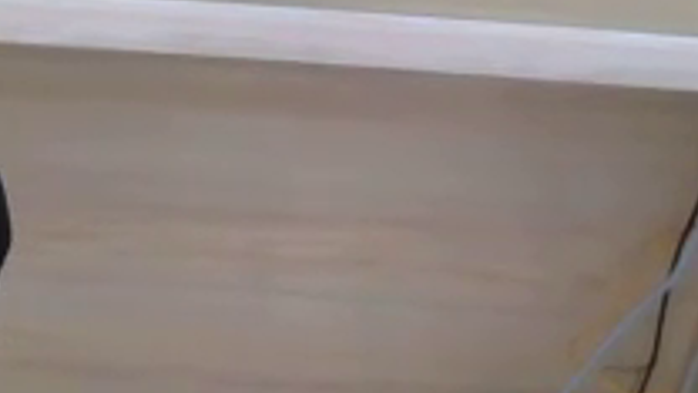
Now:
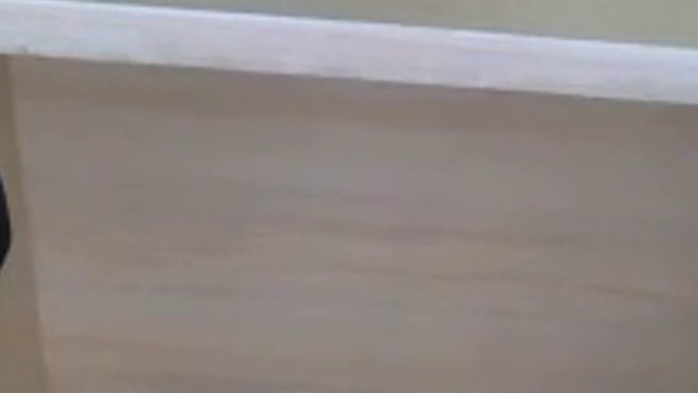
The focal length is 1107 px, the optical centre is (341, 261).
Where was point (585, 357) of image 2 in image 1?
[447, 342]
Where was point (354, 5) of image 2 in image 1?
out of view
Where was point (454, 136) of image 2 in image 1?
[295, 120]
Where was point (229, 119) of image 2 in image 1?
[72, 103]
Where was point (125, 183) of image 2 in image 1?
out of view
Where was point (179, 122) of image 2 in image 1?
[23, 107]
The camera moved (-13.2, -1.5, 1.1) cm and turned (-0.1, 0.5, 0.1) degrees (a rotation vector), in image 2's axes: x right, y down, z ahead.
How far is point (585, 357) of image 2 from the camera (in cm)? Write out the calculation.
In image 1: (447, 342)
Lens distortion: small
With the camera's turn undone = (447, 342) rotated by (0.1, -0.5, -0.1) degrees = (437, 340)
Parallax in x = 437 - 585 = -148 px
Pixels from centre = 437 - 341 = 96 px
Depth = (focal length * move right - pixels from centre * move ahead) / parallax = (1107 * (-13.2) - 96 * 1.1) / (-148) = (-14612.4 - 105.6) / (-148) = -14718 / (-148) = 99.4 cm
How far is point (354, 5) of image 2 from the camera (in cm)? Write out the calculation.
In image 1: out of view, so can't triangulate
Depth by eye: about 31.9 cm
